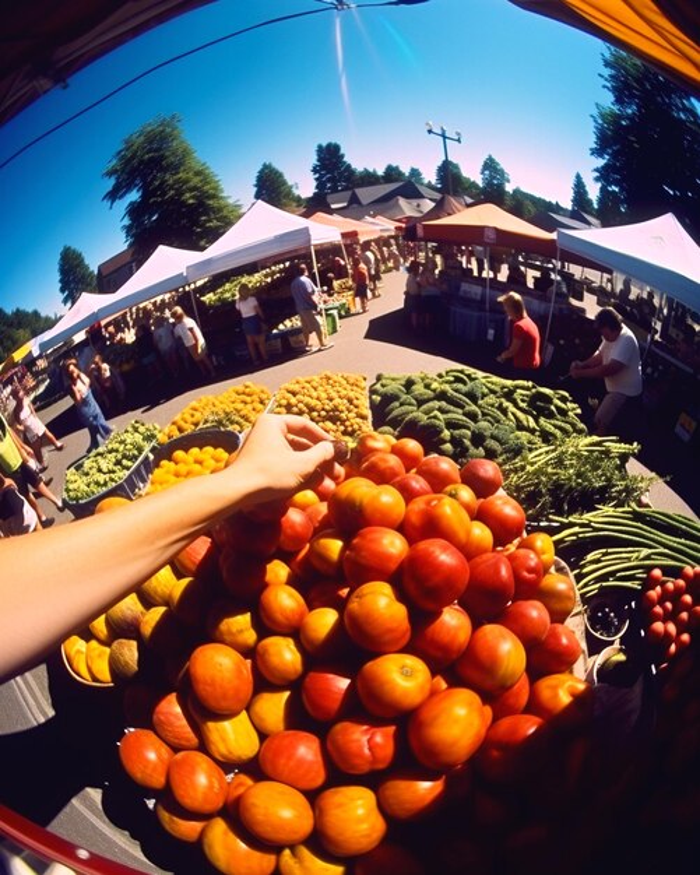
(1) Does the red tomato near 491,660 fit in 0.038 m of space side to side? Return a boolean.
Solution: False
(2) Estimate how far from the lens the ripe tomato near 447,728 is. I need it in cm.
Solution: 49.8 cm.
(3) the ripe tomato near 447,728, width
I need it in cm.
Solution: Approximately 8.7 cm.
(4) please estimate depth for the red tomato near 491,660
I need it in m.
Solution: Around 0.547 m.
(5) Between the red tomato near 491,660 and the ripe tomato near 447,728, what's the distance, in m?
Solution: Just about 0.087 m.
